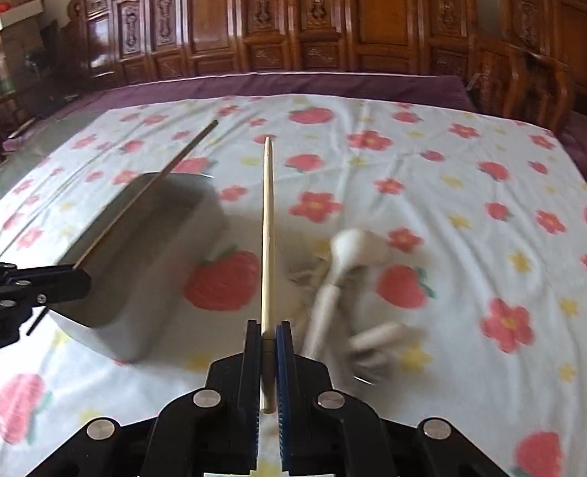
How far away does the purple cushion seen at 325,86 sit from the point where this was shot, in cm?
About 102 centimeters
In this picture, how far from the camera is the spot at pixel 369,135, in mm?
About 514 millimeters
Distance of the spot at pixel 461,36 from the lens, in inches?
About 38 inches
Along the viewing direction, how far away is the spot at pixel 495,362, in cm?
About 23 centimeters
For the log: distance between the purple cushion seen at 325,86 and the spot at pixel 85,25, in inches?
About 57 inches
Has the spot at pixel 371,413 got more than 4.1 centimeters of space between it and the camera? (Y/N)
Y
